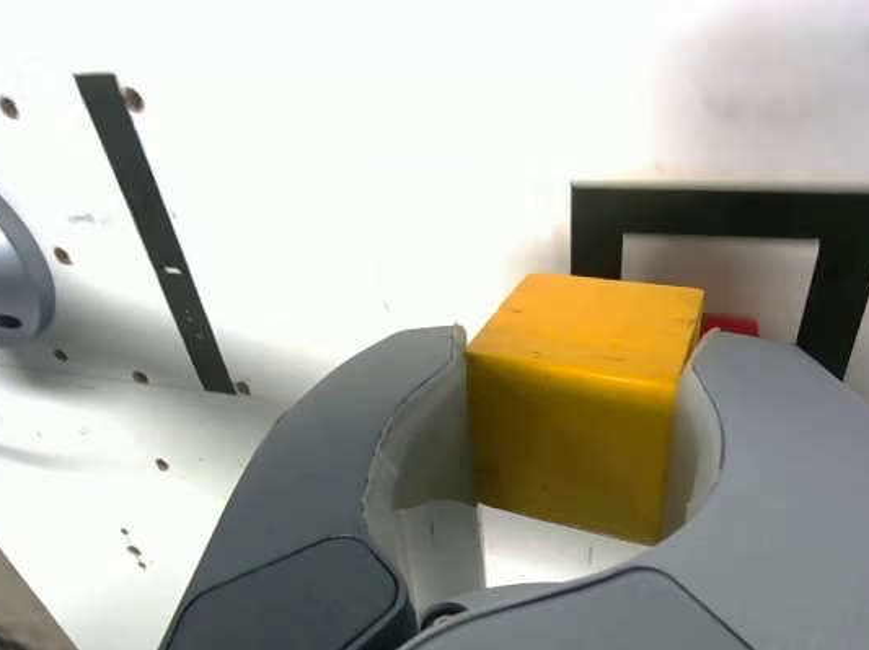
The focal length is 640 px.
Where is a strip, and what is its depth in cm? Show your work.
Location: (155, 228)
Edges: (93, 73), (215, 391)
Span in pixels = √((215 − 93)² + (391 − 73)²) = 341 px
True span ≈ 14.8 cm
Distance = focal length × true span / span in pixels = 640 × 14.8 / 341 = 27.8 cm
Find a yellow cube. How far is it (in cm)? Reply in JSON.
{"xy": [579, 408], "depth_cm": 11.2}
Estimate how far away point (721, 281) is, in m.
0.217
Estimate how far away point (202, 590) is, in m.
0.073
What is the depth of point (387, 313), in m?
0.266
